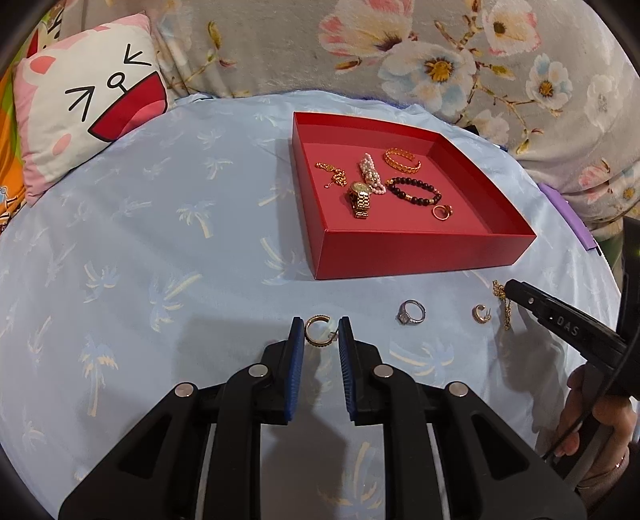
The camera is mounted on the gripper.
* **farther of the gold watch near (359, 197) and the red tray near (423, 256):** The gold watch.
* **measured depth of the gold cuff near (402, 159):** 335 millimetres.
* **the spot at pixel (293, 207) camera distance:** 229 millimetres.
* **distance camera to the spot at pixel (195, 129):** 312 millimetres.
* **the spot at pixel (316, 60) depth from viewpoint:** 384 millimetres.
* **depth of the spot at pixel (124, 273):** 152 millimetres.
